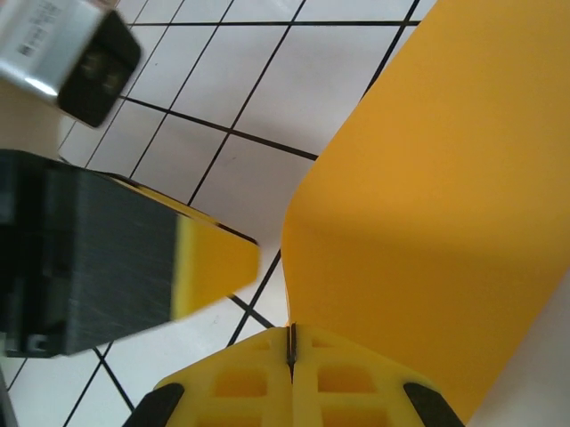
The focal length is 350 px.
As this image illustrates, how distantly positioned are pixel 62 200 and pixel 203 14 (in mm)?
328

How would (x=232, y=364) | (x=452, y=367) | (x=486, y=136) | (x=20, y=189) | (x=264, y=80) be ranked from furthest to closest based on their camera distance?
(x=264, y=80), (x=486, y=136), (x=452, y=367), (x=20, y=189), (x=232, y=364)

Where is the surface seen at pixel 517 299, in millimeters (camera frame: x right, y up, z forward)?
(94, -33, 140)

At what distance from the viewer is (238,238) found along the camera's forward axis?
0.133 metres

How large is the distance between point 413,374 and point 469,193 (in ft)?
0.396

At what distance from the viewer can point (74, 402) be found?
0.874ft

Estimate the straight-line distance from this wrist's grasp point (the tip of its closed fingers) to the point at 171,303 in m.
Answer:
0.045

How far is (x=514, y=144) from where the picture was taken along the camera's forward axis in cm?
15.8

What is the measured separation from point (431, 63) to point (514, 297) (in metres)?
0.129

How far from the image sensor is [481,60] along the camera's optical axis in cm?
17.8

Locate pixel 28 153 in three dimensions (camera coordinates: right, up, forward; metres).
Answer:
(-0.081, 0.020, 0.111)

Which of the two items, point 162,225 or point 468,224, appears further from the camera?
point 468,224

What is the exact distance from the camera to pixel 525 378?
12.9 centimetres

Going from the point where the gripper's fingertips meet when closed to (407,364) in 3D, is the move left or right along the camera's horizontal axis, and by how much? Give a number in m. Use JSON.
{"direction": "right", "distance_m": 0.051}

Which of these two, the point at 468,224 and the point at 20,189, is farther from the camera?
the point at 468,224

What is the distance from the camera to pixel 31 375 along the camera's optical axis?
31.1cm

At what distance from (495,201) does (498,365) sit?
68 millimetres

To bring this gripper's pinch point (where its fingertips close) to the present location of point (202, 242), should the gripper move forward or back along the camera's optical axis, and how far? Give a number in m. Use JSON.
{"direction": "forward", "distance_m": 0.027}

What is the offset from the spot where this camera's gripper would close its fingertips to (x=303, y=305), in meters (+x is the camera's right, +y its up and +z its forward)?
(0.008, -0.012, 0.092)

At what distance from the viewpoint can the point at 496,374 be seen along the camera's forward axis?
135 mm

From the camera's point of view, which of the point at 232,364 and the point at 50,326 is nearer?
the point at 232,364

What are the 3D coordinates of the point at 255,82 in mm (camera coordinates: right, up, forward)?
(-24, 108, 279)

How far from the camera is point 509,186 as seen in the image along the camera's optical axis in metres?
0.154

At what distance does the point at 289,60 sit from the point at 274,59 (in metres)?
0.017

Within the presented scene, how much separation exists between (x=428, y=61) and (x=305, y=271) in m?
0.135

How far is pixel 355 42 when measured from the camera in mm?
235

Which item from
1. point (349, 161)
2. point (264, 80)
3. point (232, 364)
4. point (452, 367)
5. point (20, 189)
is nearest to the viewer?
point (232, 364)
